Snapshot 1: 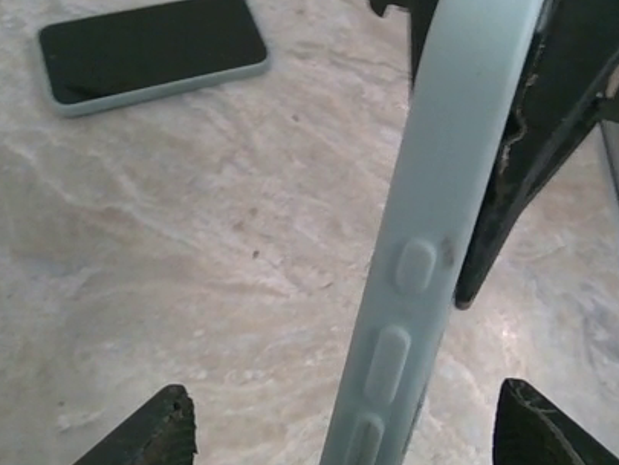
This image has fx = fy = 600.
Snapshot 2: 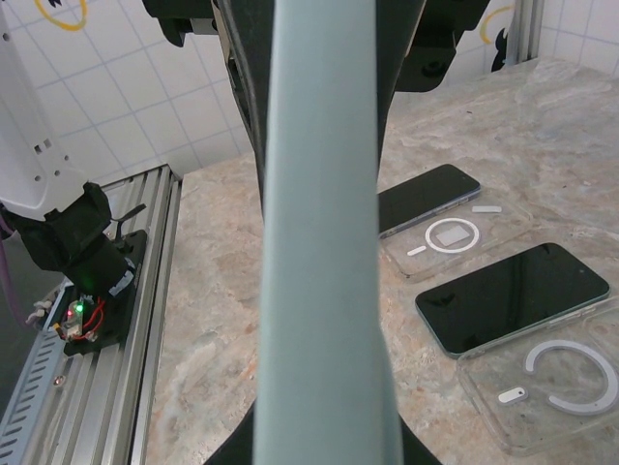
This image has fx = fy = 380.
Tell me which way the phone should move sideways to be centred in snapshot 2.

Left

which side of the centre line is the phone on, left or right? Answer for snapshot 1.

Left

